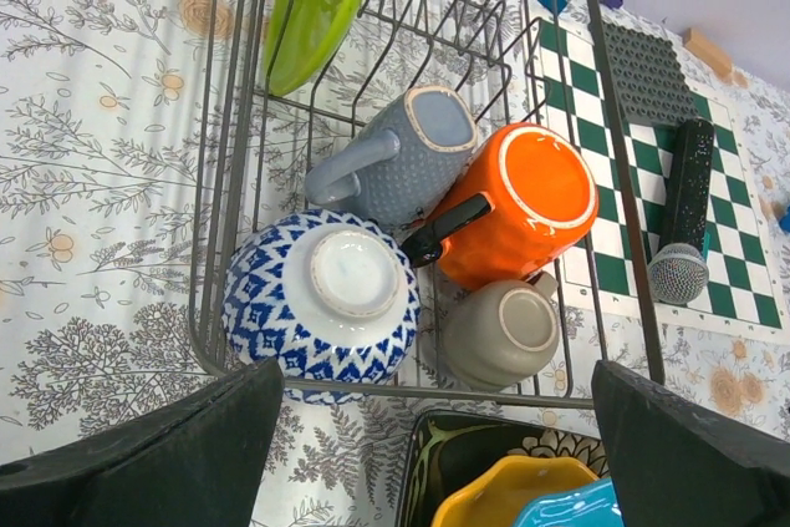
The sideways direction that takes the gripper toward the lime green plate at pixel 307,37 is left.
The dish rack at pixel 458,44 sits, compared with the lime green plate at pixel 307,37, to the right in the photo.
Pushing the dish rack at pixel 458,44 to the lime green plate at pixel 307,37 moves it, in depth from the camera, closer
